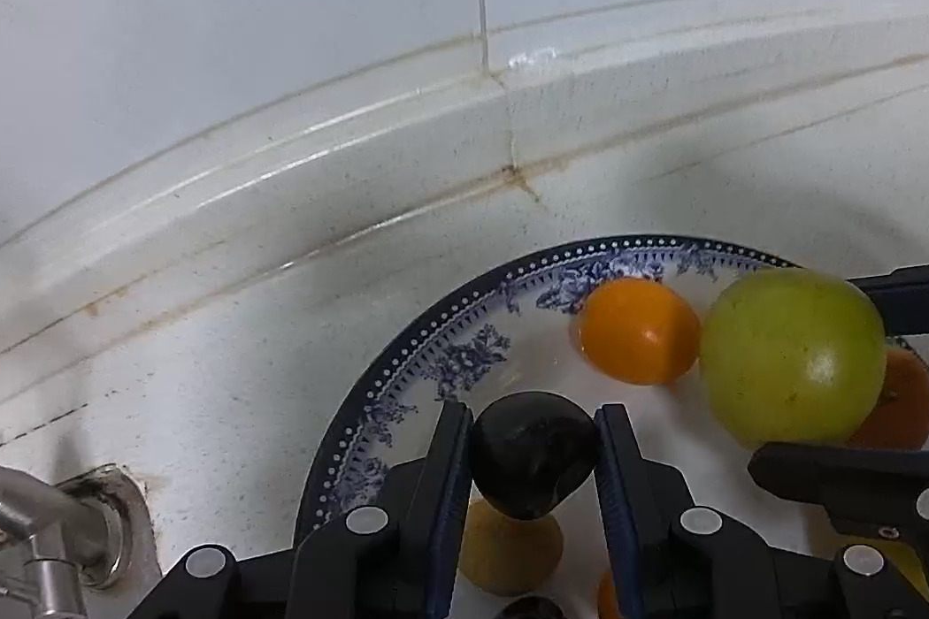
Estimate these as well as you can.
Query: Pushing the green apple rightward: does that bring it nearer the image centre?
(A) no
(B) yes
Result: A
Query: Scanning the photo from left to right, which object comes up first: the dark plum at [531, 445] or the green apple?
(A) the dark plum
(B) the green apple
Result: A
